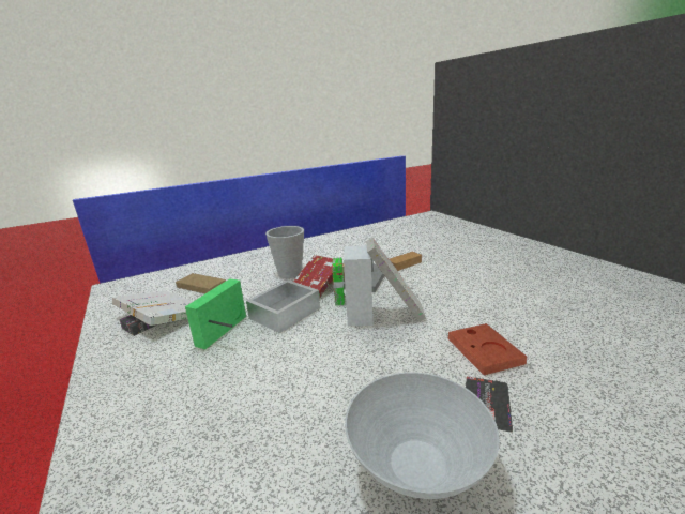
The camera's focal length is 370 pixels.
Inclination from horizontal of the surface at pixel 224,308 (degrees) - 90 degrees
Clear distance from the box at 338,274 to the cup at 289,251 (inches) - 4.9 inches
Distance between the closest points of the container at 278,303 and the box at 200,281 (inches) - 6.0 inches
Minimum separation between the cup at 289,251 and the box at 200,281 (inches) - 4.5 inches
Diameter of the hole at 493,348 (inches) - 1.4 inches
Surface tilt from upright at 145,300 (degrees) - 73 degrees
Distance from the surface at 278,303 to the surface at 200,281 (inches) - 8.8 inches
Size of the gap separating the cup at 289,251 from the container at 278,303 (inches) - 3.3 inches
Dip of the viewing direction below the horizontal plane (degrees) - 22 degrees
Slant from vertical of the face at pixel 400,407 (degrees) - 41 degrees
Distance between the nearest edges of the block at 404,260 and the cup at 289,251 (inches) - 7.8 inches
